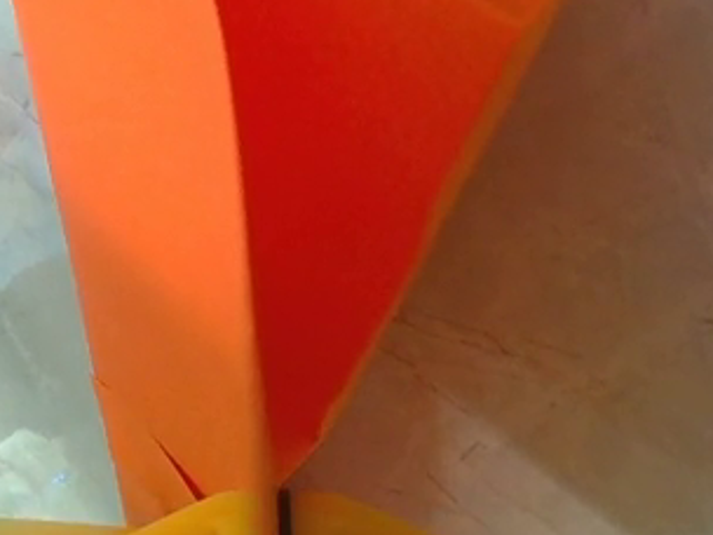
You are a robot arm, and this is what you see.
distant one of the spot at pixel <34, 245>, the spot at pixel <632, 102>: the spot at pixel <34, 245>
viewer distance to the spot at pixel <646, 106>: 2.8 inches
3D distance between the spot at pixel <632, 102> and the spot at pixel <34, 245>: 5.2 inches
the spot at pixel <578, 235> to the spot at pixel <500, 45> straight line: 0.7 inches
